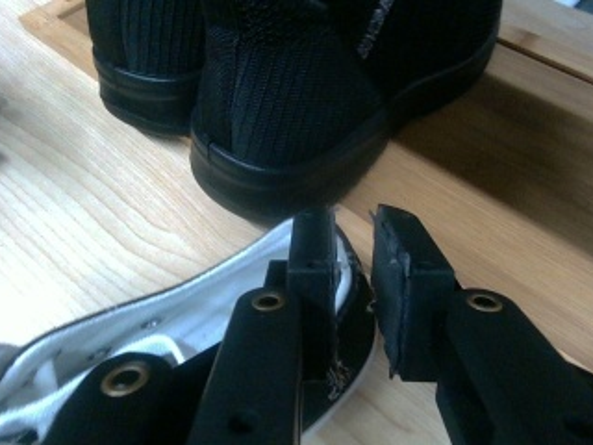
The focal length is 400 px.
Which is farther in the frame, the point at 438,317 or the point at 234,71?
the point at 234,71

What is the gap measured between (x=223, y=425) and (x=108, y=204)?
214 millimetres

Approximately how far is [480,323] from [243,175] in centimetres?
13.3

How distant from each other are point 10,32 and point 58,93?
90 mm

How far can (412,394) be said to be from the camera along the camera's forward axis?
0.587ft

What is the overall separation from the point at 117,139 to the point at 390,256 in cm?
22.6

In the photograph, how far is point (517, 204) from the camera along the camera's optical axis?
8.70 inches

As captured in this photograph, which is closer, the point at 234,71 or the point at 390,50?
the point at 234,71

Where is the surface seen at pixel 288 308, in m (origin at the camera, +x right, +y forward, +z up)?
(-0.001, 0.073, -0.016)

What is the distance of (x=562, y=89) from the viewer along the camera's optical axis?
26.4 cm

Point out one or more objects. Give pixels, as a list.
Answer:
- sneaker (106, 342)

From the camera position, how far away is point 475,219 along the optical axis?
0.712 ft

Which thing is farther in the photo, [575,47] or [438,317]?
[575,47]

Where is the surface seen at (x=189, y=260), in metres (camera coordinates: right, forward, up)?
(-0.056, 0.216, -0.020)

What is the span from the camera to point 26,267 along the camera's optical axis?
21.8 cm

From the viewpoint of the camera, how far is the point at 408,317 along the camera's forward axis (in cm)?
7.9

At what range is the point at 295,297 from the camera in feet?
0.25

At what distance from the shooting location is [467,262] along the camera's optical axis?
0.20 metres
